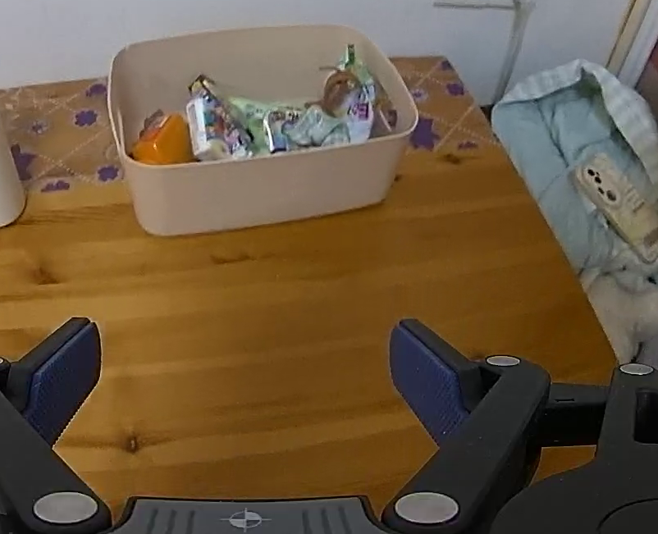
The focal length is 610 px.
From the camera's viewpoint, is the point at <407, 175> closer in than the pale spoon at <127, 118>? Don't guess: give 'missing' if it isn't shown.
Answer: missing
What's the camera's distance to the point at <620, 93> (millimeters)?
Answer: 770
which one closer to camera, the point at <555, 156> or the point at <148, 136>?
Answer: point at <148, 136>
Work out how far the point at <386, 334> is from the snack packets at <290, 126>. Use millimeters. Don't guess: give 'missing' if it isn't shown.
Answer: 233
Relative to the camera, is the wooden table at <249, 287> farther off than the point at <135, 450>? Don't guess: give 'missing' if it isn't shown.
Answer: yes
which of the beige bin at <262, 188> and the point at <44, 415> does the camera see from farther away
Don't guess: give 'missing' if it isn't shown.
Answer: beige bin at <262, 188>
